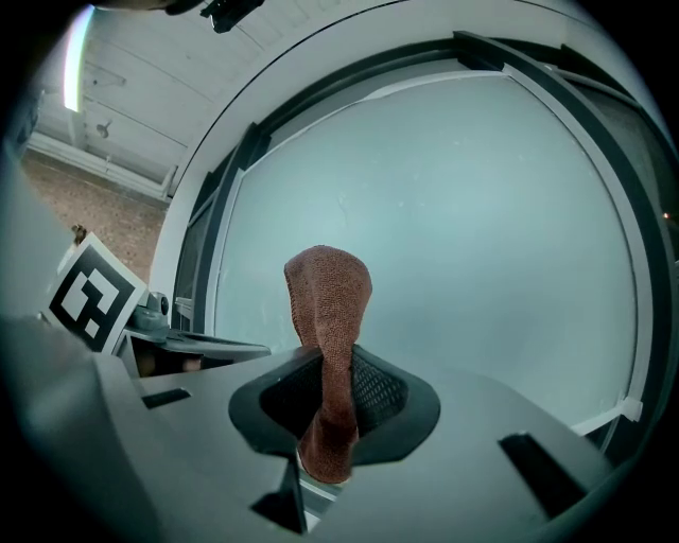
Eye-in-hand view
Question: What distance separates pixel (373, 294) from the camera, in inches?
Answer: 13.8 in

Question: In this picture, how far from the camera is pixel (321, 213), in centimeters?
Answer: 47.4 cm

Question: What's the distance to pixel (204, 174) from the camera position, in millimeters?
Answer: 1304 mm

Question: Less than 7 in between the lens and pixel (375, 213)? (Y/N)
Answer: N

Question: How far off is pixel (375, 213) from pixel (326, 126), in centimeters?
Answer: 56.1 cm

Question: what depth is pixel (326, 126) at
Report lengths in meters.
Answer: 0.581 m

